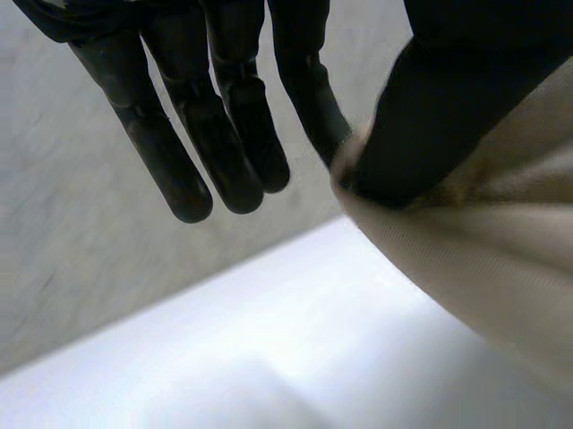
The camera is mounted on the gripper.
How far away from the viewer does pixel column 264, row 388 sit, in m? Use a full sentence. Pixel column 264, row 388 sits 0.273 metres from the camera.
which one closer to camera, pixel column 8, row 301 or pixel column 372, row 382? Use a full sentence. Between pixel column 8, row 301 and pixel column 372, row 382, the one closer to the camera is pixel column 372, row 382.
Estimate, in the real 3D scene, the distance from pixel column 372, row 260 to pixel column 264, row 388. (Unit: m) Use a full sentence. From pixel column 372, row 260 to pixel column 264, row 388 it is 0.226 metres.
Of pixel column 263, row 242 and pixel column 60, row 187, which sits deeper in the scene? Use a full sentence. Between pixel column 60, row 187 and pixel column 263, row 242, the one that lies farther from the camera is pixel column 263, row 242.
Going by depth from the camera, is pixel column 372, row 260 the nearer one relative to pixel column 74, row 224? Yes.
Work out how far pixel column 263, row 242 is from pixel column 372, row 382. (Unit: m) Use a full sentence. As the crow flies, pixel column 263, row 242 to pixel column 372, row 382 is 0.436 metres.
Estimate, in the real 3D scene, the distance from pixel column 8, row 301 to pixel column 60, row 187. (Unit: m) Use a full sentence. Measured in 3D, the distance from pixel column 8, row 301 to pixel column 60, row 187 is 0.170 metres.
